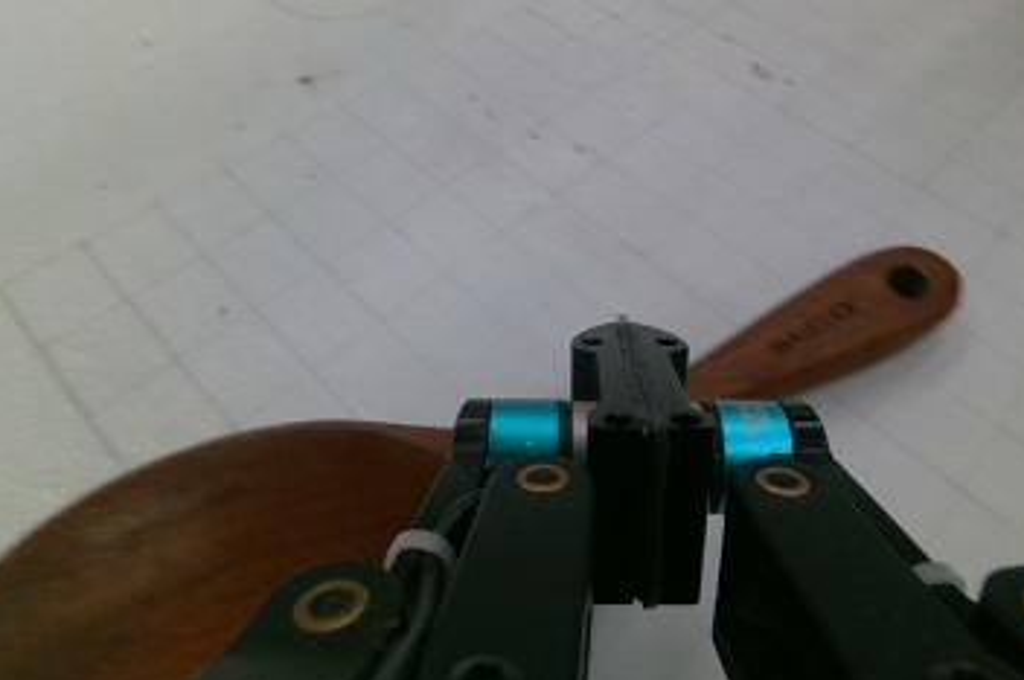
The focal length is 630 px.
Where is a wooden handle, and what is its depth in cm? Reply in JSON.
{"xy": [850, 321], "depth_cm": 14.5}
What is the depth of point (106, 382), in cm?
13.8
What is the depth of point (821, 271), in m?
0.16
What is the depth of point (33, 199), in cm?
16.6
